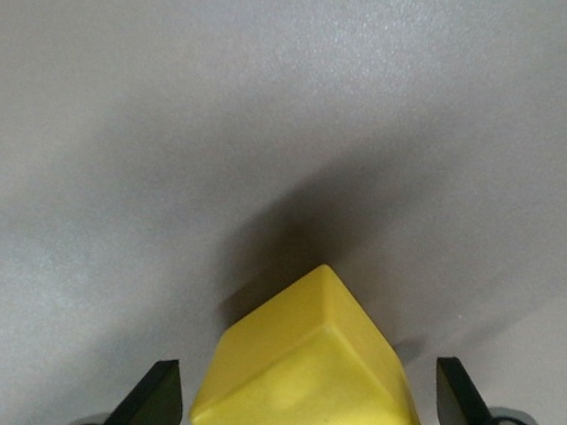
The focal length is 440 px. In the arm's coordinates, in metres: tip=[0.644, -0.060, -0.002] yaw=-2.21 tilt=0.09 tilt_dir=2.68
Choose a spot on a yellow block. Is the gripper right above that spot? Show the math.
Yellow block: pixel (304, 395)
Where the gripper would land: (309, 367)
Error right in the picture ≈ 0.001 m
Error up in the picture ≈ 0.018 m (measured parallel to the ground, though from here the point appears below the landing spot)
Picture right, in the arm's axes = (cos(yaw), sin(yaw)) = (cos(-2.21), sin(-2.21)) = (-0.597, -0.803)
Picture up, in the arm's axes = (-sin(yaw), cos(yaw)) = (0.803, -0.597)
Move = error right × picture right + error up × picture up = 0.001 × (-0.597, -0.803) + 0.018 × (0.803, -0.597) = (0.014, -0.012) m
Target = tip + move = (0.644, -0.060) + (0.014, -0.012) = (0.658, -0.072) m
Length of the move = √(0.014² + (-0.012)²) = 0.018 m
Lined up (within 0.02 m)? 0.018 < 0.02, so yes
